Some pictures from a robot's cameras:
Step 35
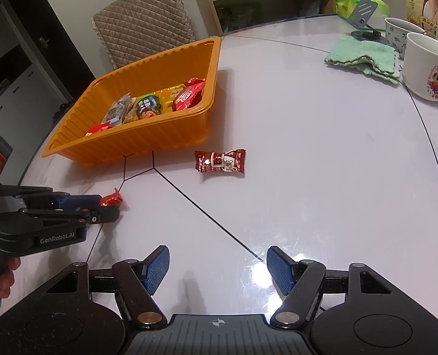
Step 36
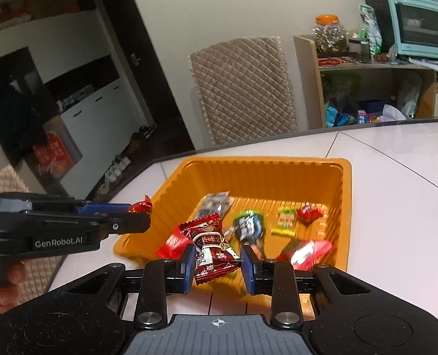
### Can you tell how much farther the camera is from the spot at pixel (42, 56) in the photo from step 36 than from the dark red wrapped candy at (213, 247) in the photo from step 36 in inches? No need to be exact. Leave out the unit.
55

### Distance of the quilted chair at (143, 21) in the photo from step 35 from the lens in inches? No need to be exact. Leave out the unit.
35

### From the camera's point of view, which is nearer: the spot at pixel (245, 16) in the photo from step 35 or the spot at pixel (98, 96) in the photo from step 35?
spot at pixel (98, 96) in the photo from step 35

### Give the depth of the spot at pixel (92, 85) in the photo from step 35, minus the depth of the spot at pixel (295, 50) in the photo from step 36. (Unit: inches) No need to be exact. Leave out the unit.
-26

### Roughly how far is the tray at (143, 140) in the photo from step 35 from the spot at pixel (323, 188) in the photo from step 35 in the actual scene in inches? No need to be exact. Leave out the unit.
8

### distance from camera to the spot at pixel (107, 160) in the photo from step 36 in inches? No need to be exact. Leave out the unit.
94

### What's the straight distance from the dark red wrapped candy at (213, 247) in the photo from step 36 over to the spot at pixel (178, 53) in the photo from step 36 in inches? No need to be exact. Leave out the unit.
51

